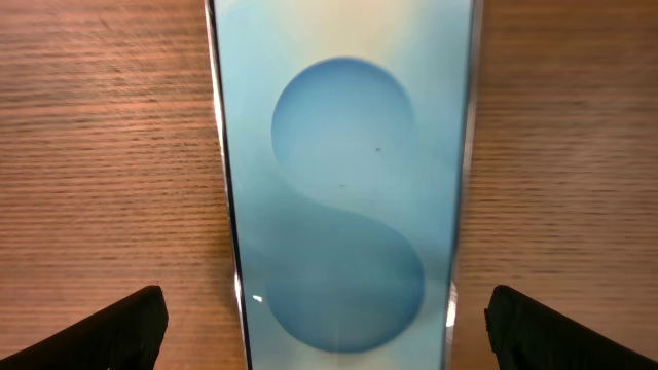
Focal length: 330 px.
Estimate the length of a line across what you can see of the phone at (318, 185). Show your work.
Actual size: about 7.2 cm
Edges: (226, 185), (462, 185)
Size in the image = 462 - 226 = 236 px
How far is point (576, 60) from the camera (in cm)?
9.7
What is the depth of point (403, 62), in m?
0.090
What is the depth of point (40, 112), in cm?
10.1
